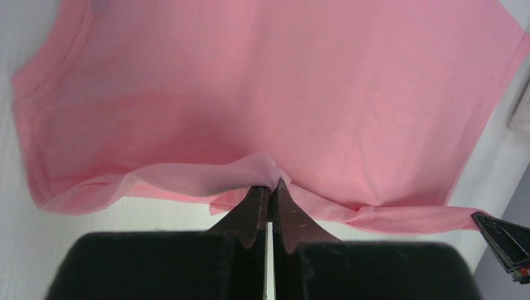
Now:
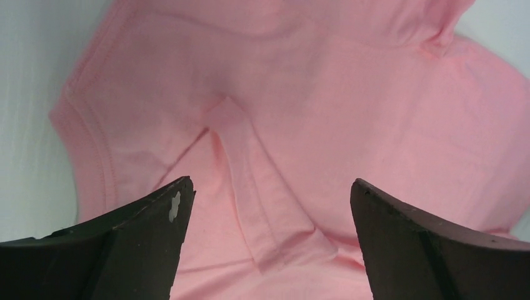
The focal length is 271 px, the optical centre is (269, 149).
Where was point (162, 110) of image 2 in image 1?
out of view
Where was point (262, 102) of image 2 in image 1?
out of view
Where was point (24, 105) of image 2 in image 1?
out of view
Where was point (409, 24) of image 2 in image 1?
out of view
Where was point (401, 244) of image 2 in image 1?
on the gripper
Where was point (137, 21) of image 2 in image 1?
out of view
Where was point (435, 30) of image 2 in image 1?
out of view
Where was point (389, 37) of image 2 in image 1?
out of view
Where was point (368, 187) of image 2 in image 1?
on the gripper
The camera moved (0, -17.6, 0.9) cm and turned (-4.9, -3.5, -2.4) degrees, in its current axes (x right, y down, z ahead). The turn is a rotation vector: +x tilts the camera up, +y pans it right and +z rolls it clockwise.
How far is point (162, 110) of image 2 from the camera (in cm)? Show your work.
Match in image 1: out of view, so can't triangulate
Estimated depth ≈ 17.3 cm
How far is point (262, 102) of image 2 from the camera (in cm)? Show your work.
Match in image 1: out of view, so can't triangulate
Estimated depth ≈ 19.6 cm
